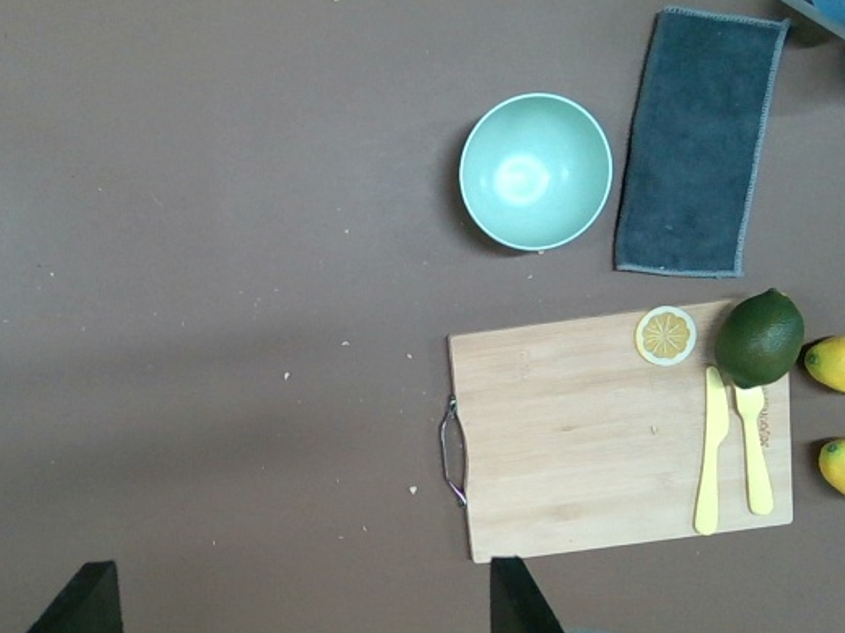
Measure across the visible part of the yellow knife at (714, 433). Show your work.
True size ≈ 16.4 cm
Opposite edges: (706, 534), (719, 374)
Size in the image = sqrt((719 - 706)^2 + (534 - 374)^2) = 161 px
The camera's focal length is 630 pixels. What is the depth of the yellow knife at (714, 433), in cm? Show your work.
Distance from the camera = focal length * true size / size in the image = 630 * 16.4 / 161 = 64.2 cm
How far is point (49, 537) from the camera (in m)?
0.644
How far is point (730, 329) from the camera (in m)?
0.564
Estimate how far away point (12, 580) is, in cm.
65.1
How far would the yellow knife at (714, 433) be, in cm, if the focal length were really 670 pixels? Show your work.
Distance from the camera = focal length * true size / size in the image = 670 * 16.4 / 161 = 68.2 cm
